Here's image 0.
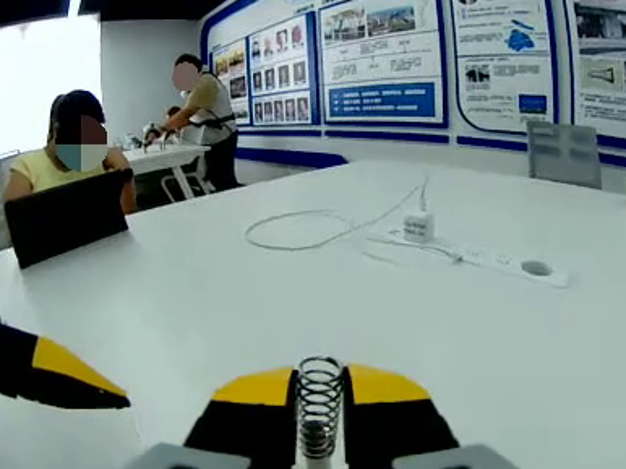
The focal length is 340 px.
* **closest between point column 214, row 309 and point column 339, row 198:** Point column 214, row 309
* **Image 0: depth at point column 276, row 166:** 366 cm
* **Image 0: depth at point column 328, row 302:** 33 cm
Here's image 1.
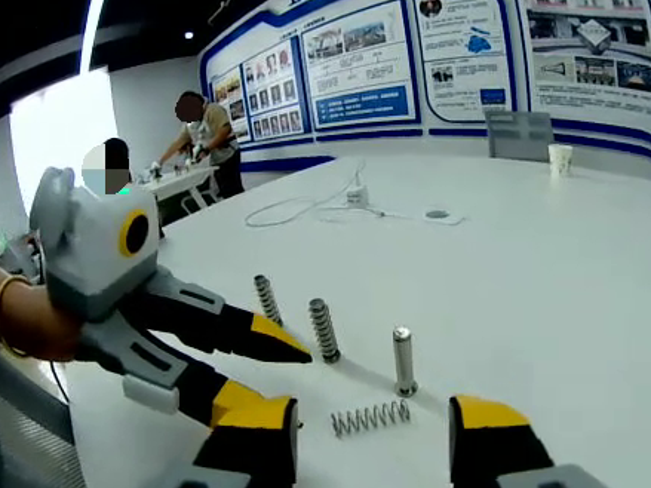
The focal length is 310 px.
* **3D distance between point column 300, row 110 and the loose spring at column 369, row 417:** 329 cm
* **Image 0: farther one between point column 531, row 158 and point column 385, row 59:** Point column 385, row 59
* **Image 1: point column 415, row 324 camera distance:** 27 cm
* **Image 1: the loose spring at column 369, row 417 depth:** 19 cm
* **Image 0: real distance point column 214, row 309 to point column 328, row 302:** 11 cm
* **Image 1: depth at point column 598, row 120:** 126 cm
